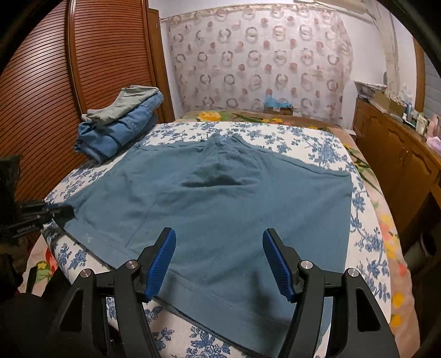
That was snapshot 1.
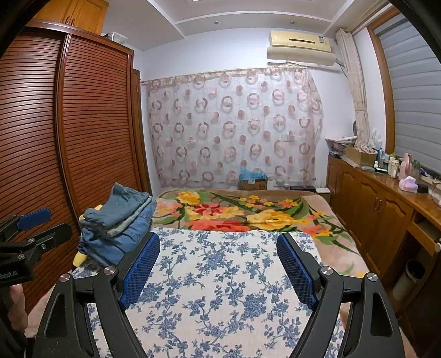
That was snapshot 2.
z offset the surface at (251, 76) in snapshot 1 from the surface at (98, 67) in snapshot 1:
1.018 m
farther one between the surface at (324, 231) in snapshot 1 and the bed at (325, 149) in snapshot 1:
The bed at (325, 149) in snapshot 1
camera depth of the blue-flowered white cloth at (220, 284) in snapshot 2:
0.338 m
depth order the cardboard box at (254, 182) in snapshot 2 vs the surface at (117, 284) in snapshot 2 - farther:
The cardboard box at (254, 182) in snapshot 2
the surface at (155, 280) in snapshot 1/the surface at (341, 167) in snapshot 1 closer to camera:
The surface at (155, 280) in snapshot 1
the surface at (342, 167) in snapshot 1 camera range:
0.273 m
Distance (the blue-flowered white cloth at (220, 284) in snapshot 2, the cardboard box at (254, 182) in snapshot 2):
1.677 m
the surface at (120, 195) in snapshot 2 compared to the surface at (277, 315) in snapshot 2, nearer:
The surface at (277, 315) in snapshot 2
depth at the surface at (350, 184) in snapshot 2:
1.446 m
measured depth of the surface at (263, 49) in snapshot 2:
1.799 m
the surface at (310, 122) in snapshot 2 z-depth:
1.901 m
